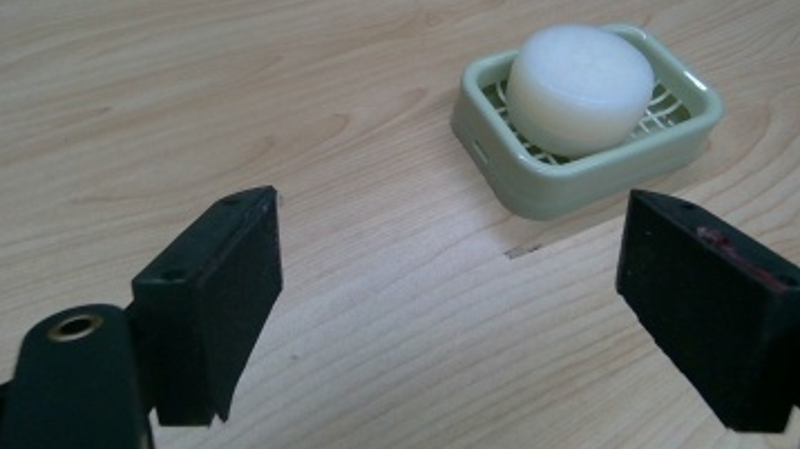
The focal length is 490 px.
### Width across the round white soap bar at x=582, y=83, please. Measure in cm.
about 6.1 centimeters

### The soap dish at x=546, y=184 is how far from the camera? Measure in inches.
about 8.5 inches

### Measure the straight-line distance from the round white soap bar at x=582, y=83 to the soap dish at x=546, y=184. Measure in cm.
about 4.8 centimeters

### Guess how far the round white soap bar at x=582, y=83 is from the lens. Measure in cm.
about 21.6 centimeters

